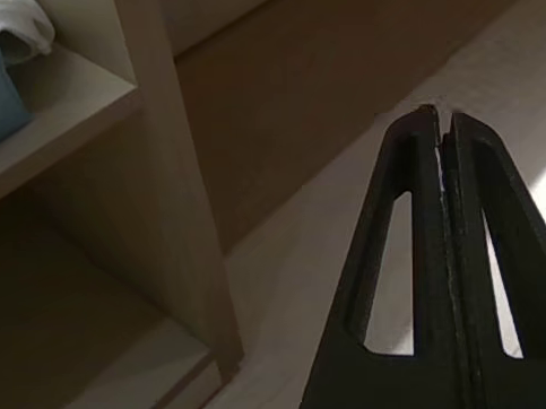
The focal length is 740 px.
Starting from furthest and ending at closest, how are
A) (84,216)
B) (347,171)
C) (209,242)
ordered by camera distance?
(347,171) > (84,216) > (209,242)

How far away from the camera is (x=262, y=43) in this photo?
127.2cm

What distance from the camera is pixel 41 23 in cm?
55.0

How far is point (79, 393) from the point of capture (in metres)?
0.78

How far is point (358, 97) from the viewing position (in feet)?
3.78

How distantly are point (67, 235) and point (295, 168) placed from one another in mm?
323

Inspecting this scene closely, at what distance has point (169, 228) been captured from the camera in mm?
684

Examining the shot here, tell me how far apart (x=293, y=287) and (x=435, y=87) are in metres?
0.43

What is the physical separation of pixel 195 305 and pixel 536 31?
820 mm

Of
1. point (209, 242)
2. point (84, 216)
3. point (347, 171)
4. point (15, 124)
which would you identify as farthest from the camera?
point (347, 171)

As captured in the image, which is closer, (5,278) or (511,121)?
(5,278)

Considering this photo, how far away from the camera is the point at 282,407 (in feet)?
2.68

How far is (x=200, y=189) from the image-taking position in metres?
0.66

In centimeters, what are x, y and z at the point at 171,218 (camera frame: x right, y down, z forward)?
(-8.7, 1.1, 66.7)

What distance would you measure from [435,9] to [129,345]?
82.7 centimetres

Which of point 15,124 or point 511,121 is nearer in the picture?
point 15,124

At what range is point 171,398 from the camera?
0.77 m

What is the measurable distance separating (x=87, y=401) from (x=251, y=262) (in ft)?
0.88

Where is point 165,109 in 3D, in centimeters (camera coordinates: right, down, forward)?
(-8.1, -7.5, 58.3)

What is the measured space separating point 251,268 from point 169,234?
27.3 centimetres

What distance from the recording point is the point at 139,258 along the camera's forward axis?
0.78 meters

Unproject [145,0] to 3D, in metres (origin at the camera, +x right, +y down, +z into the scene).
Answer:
(-0.087, -0.142, 0.519)
